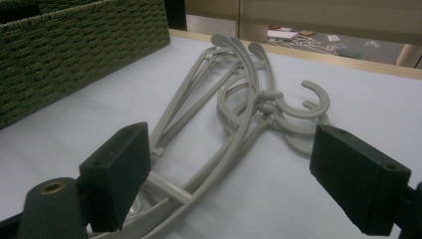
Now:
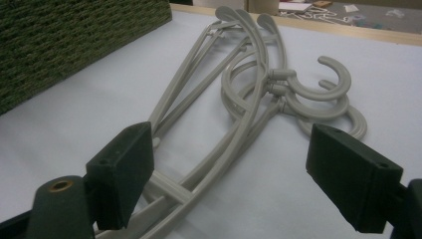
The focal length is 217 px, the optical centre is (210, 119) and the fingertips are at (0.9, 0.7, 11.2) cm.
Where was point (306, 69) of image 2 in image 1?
[291, 91]
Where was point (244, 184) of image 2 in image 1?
[238, 191]
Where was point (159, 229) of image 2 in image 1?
[161, 228]
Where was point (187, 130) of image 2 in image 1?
[186, 144]
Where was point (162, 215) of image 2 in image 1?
[166, 216]
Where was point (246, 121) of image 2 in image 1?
[239, 135]
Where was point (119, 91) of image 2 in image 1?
[121, 106]
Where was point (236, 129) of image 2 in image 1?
[231, 141]
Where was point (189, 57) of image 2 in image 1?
[188, 77]
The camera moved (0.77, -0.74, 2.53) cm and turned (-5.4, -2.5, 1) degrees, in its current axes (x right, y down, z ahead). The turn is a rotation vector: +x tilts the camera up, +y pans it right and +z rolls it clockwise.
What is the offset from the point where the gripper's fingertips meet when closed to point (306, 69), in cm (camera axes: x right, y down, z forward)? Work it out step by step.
Same point in image 1: (291, 91)
Lens distortion: small
Without the rotation = (291, 91) rotated by (5.4, 2.5, -1) degrees = (303, 68)
Parallax in x = 303 − 306 = -3 px, too small to triangulate
Estimated depth ≈ 29.2 cm
Right of the camera = (x − centre x) × depth ÷ focal length = (306 − 210) × 29.2 ÷ 217 = 12.9 cm
Down from the camera = (y − centre y) × depth ÷ focal length = (69 − 119) × 29.2 ÷ 217 = -6.7 cm
Offset = (right, down, depth) − fingertips = (12.9, -6.7, 29.2) − (0.9, 0.7, 11.2) = (12.0, -7.4, 18.0) cm
Between the fingers? no
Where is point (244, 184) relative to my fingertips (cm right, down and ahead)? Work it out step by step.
Same point in image 1: (238, 191)
Lens distortion: small
Without the rotation = (238, 191) rotated by (5.4, 2.5, -1) degrees = (248, 169)
Parallax in y = 169 − 184 = -15 px
Pixels from centre = 169 − 119 = 50 px
Depth = (focal length × move down − pixels from centre × move ahead) ÷ parallax = (217 × (-0.74) − 50 × 2.53) ÷ (-15) = (-160.58 − 126.5) ÷ (-15) = -287.08 ÷ (-15) = 19.1 cm
Right of the camera = (x − centre x) × depth ÷ focal length = (244 − 210) × 19.1 ÷ 217 = 3.0 cm
Down from the camera = (y − centre y) × depth ÷ focal length = (184 − 119) × 19.1 ÷ 217 = 5.7 cm
Offset = (right, down, depth) − fingertips = (3.0, 5.7, 19.1) − (0.9, 0.7, 11.2) = (2.1, 5.0, 7.9) cm
Between the fingers? no
